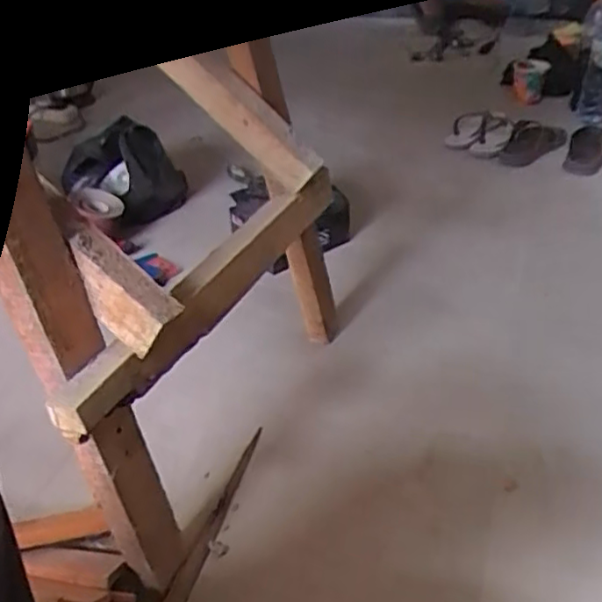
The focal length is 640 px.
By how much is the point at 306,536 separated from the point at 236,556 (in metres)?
0.099

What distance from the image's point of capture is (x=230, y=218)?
4.358 ft

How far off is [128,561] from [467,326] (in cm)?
82.8

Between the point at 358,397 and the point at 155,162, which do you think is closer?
the point at 358,397

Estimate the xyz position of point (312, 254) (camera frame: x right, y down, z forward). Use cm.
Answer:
(1.8, -7.3, 99.5)

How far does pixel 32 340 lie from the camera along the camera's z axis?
1.926 feet

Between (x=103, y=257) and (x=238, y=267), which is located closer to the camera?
(x=103, y=257)

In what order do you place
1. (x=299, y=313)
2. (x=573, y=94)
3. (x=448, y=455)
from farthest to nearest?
(x=573, y=94) > (x=299, y=313) > (x=448, y=455)

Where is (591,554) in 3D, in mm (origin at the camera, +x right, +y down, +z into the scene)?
(362, 315, 799)

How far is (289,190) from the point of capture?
2.873 feet

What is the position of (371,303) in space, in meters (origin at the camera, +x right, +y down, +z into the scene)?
(0.137, 0.004, 1.243)

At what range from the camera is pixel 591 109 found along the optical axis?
207.2 cm

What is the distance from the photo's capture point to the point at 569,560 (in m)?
0.792

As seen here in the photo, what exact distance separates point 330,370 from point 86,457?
1.720 feet

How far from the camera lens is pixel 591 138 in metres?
1.802

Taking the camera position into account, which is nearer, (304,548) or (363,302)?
(304,548)

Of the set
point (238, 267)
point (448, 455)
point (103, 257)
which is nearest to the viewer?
point (103, 257)

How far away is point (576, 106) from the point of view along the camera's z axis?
212.9 centimetres

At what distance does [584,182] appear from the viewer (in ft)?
5.624

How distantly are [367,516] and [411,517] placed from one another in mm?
59

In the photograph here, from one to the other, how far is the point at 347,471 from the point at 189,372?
0.297 meters

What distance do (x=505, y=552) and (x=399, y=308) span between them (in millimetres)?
534

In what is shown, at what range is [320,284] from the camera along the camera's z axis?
3.364 feet
